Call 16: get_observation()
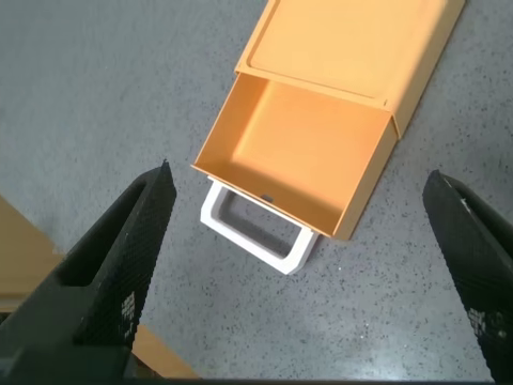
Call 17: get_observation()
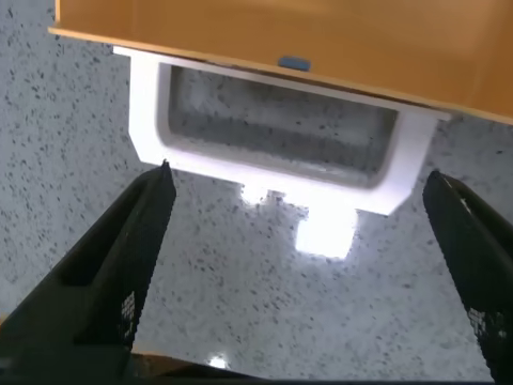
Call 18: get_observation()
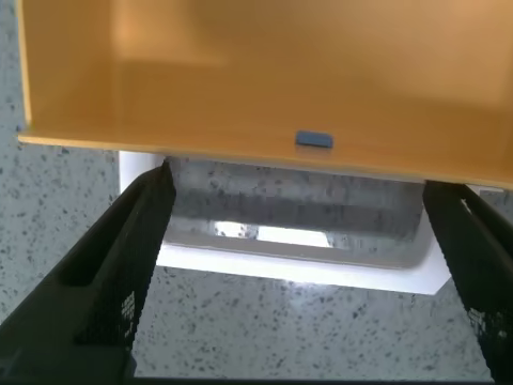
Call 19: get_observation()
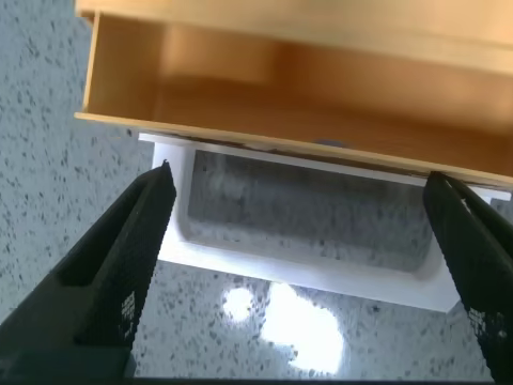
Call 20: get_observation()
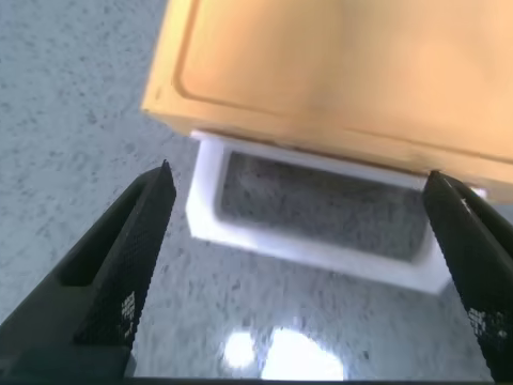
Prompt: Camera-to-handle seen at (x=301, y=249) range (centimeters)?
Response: about 18 centimeters

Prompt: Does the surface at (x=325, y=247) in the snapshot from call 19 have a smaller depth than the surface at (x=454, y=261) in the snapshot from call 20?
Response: no

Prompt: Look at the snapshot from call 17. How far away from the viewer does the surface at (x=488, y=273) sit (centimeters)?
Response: about 8 centimeters

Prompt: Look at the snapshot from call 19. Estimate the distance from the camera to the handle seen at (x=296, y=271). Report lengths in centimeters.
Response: about 19 centimeters

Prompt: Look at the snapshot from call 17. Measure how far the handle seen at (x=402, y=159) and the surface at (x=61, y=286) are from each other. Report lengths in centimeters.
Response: about 15 centimeters

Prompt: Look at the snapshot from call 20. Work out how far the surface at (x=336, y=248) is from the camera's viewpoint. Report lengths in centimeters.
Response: about 18 centimeters

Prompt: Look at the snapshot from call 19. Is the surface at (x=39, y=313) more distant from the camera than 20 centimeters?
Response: no

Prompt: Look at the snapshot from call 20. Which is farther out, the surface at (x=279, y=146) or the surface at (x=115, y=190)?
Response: the surface at (x=115, y=190)

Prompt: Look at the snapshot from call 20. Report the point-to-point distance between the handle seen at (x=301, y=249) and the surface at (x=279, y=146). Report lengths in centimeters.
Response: about 6 centimeters

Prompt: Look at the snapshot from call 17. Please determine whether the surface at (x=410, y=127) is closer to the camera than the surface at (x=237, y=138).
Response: yes

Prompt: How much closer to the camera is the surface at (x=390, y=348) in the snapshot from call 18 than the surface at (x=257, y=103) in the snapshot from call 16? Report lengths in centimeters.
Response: 26 centimeters

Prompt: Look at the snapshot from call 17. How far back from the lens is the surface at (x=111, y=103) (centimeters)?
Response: about 22 centimeters

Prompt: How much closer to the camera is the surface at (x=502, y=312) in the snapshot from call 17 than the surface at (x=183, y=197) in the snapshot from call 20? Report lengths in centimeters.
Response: 16 centimeters

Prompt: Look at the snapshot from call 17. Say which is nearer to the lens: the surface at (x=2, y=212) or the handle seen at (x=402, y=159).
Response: the handle seen at (x=402, y=159)

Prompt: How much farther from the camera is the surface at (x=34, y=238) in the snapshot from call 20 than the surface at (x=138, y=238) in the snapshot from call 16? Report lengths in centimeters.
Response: 16 centimeters

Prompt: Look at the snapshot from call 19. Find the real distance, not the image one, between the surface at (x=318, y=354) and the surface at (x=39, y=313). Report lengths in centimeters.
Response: about 16 centimeters

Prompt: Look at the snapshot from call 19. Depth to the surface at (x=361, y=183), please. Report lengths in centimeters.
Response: about 19 centimeters

